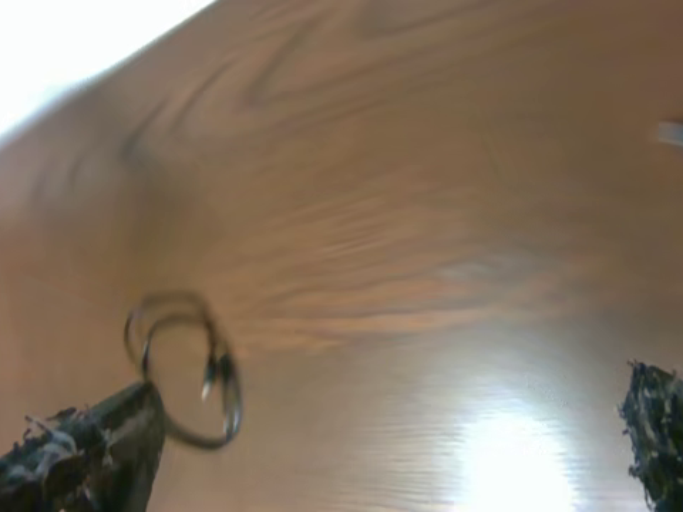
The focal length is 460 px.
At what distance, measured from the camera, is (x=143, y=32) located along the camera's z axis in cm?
49.5

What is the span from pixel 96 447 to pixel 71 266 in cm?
63.7

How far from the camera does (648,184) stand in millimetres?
288

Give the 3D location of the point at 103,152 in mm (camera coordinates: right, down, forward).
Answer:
(-284, -124, 578)

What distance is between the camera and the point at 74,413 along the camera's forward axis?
0.666m

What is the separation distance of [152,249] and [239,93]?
8.29 inches

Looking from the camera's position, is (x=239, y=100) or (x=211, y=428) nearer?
(x=239, y=100)

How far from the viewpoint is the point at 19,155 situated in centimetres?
67.4

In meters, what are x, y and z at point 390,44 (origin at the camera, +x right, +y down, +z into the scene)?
(0.041, -0.173, 0.374)

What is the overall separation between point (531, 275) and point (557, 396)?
3.63 inches

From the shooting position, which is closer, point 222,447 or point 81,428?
point 81,428

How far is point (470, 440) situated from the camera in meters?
0.370

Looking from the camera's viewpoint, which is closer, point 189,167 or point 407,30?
point 407,30

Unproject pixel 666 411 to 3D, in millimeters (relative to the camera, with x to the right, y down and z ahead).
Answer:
(58, 28, 77)

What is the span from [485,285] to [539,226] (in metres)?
0.060

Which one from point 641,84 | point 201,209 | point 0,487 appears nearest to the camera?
point 0,487

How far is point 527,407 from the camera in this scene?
0.343 m

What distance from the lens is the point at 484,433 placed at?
363mm

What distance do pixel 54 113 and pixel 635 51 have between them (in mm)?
653

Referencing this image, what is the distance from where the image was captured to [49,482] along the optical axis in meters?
0.069

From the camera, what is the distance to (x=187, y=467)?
1.825 feet

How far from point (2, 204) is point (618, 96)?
794 millimetres

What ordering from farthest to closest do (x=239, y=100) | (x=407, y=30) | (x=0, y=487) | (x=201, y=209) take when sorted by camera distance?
(x=201, y=209), (x=239, y=100), (x=407, y=30), (x=0, y=487)
